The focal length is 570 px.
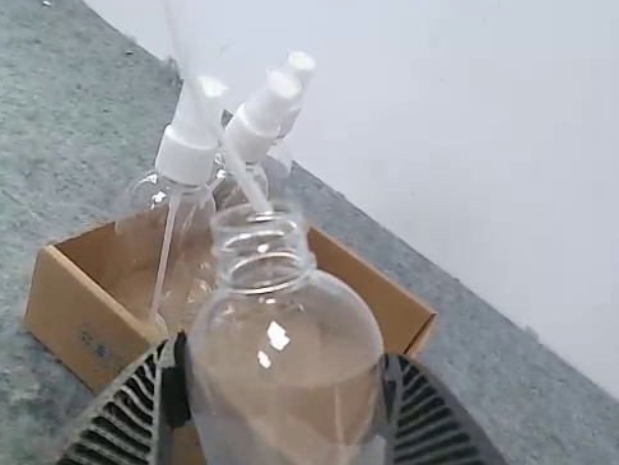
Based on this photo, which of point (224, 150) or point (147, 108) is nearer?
point (224, 150)

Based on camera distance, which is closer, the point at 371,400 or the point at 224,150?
the point at 371,400

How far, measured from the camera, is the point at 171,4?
567mm

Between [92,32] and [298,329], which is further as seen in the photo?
[92,32]

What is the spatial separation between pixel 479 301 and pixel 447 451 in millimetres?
401

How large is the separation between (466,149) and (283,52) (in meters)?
0.184

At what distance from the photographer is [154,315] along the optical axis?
312mm

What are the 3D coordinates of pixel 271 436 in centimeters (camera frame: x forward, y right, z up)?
(11.3, -0.7, -4.0)

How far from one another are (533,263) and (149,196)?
316mm

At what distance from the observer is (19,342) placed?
270 millimetres

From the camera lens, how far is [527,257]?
0.452 m

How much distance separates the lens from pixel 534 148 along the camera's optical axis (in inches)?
16.87

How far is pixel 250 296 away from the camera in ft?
0.383

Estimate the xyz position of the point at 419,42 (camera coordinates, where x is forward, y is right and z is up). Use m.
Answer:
(0.450, 0.085, 0.147)

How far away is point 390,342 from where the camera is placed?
0.353m

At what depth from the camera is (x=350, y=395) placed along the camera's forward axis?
0.377ft

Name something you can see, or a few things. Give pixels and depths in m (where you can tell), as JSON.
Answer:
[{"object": "clear bottle", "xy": [278, 317]}, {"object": "cardboard box", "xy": [71, 306], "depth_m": 0.248}]

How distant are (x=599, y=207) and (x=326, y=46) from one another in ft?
0.819
